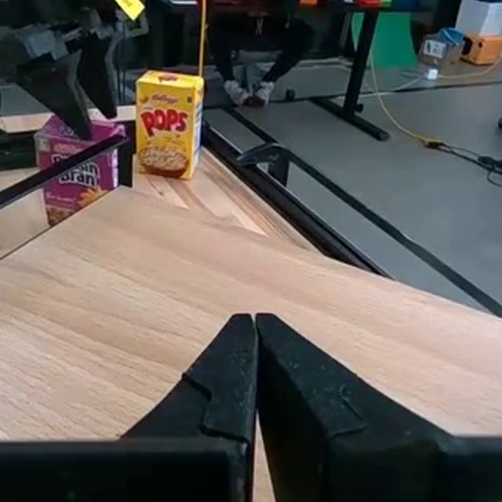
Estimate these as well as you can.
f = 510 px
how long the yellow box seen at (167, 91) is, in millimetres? 126 mm
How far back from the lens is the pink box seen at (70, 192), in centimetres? 48.9 cm
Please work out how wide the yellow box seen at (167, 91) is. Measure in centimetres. 8.0 cm
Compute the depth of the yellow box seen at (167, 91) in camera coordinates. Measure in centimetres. 60.0 cm
